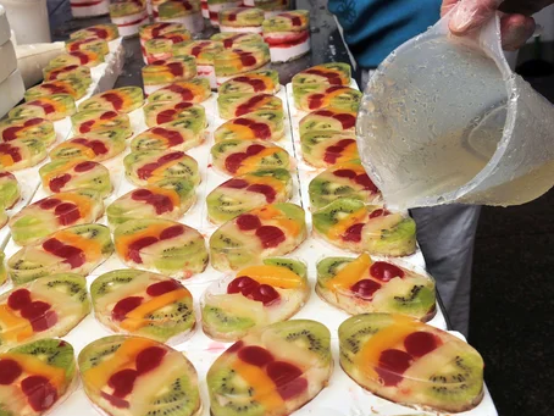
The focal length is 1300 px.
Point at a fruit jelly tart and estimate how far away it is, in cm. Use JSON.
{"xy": [411, 362], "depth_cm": 70.5}
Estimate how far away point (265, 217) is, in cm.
87.0
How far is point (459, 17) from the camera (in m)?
0.720
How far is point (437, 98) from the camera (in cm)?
80.2
